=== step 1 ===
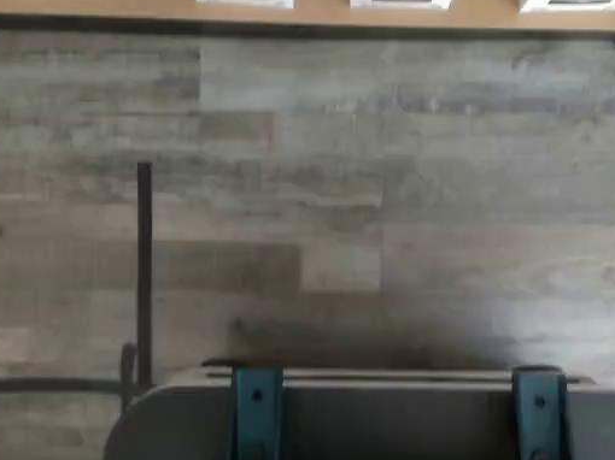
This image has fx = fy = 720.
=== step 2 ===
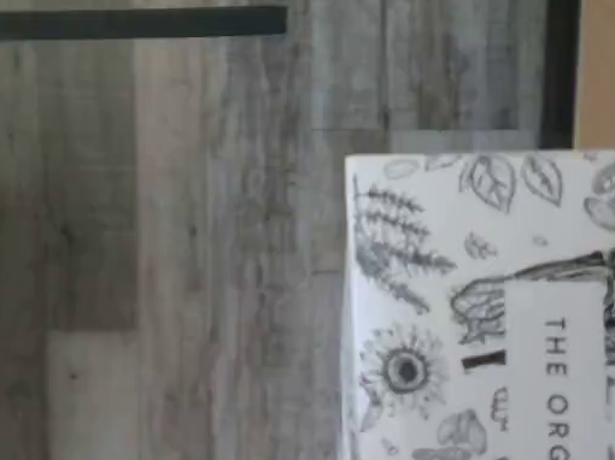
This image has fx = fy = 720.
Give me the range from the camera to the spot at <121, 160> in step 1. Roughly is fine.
About 97 cm

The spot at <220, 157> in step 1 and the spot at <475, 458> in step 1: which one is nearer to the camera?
The spot at <475, 458> in step 1

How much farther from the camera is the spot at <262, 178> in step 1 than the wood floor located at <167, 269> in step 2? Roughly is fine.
46 cm

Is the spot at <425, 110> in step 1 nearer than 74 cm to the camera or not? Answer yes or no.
No

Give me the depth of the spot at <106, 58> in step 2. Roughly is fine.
About 49 cm

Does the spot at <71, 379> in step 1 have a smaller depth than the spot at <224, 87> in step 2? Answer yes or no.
No

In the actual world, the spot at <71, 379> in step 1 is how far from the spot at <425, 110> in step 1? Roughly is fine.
About 59 cm

